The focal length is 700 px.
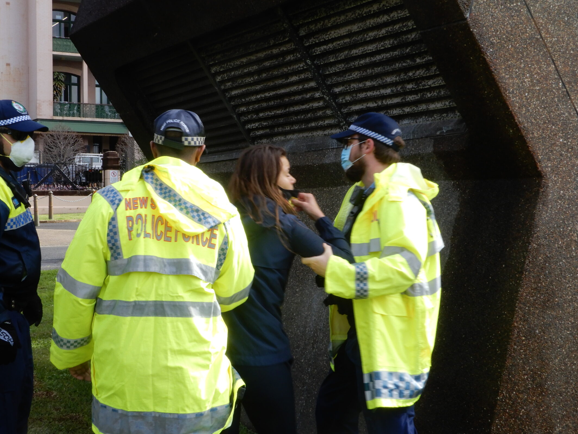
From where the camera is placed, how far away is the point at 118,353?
2.69 m

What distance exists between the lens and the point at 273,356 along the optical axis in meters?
3.18

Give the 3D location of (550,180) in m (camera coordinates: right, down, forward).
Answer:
(1.39, -0.20, 3.75)

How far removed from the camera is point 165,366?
2650 mm

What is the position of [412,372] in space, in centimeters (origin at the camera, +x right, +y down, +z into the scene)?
(55, 69, 313)

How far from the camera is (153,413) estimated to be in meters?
2.66

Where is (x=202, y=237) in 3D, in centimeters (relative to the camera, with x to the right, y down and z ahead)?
(-34, 8, 277)

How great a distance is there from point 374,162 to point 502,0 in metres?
1.11

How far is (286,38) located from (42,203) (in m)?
30.6

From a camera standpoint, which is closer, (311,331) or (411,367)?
(411,367)

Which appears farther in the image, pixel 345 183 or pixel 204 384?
pixel 345 183

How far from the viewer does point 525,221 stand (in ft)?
12.2

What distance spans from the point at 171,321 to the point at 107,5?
4.04 m

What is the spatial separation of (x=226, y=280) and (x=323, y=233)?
66 cm

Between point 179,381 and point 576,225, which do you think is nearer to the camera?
point 179,381

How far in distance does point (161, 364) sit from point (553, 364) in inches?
86.5

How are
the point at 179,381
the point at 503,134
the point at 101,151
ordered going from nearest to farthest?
the point at 179,381
the point at 503,134
the point at 101,151

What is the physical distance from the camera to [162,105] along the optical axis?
6.64 metres

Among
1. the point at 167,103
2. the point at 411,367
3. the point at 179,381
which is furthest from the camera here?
the point at 167,103

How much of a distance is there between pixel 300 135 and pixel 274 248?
2.42 meters

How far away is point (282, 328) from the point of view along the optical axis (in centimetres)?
326

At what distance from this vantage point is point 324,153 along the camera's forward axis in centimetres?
509

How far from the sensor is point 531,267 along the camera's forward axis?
3.68 metres
